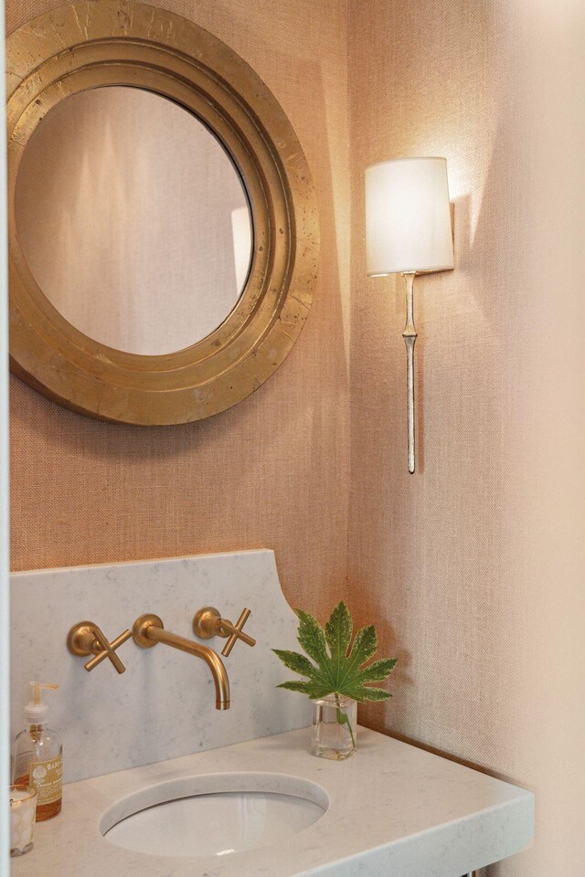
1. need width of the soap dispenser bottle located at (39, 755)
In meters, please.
0.072 m.
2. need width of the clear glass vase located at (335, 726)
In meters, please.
0.071 m.
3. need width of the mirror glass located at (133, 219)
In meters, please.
0.438 m.
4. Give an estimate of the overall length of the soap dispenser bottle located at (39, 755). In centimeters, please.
19.7 cm.
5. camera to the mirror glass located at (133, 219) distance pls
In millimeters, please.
2172 mm.
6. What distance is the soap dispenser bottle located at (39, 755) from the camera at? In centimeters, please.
196.3 cm.
